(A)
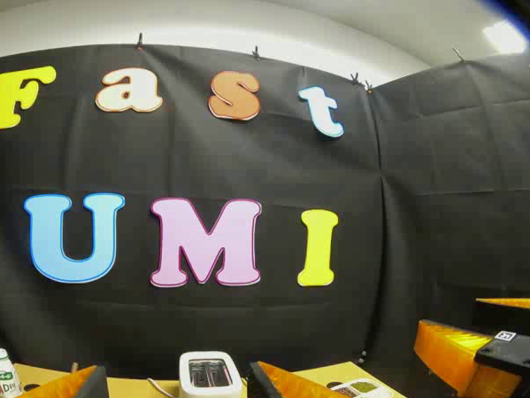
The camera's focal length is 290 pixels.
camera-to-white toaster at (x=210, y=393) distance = 0.404m
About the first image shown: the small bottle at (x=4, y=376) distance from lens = 0.292m
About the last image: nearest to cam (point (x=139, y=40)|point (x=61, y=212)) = point (x=61, y=212)
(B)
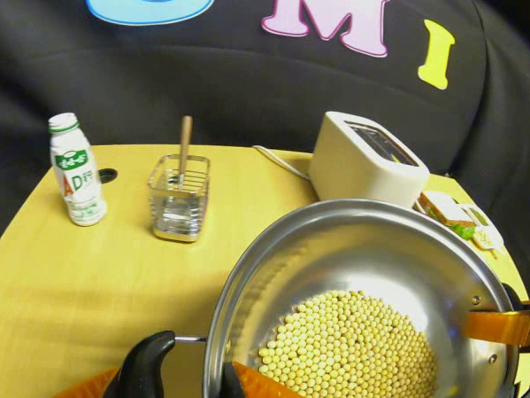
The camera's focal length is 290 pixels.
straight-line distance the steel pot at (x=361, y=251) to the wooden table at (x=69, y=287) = 0.346m
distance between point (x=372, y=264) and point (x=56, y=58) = 0.748m
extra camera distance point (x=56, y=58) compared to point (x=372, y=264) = 0.213m
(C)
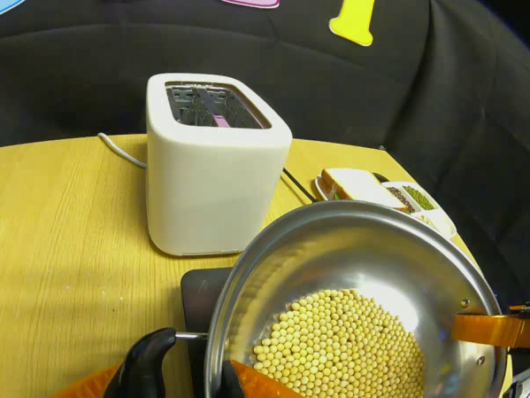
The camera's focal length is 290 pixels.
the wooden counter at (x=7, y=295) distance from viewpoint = 0.192m
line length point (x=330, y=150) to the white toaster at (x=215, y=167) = 0.408m
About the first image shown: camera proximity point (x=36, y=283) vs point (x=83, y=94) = point (x=36, y=283)
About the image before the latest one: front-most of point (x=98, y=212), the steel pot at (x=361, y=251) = the steel pot at (x=361, y=251)
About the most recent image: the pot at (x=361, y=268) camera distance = 0.243m
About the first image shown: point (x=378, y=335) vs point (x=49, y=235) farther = point (x=378, y=335)
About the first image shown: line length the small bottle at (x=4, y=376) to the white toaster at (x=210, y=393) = 0.458m
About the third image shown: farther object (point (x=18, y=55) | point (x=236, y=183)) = point (x=18, y=55)
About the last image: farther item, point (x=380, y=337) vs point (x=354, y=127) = point (x=354, y=127)
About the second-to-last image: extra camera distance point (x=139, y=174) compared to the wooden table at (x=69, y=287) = 0.244m
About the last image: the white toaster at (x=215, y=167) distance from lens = 0.221m
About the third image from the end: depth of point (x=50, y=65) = 0.779m
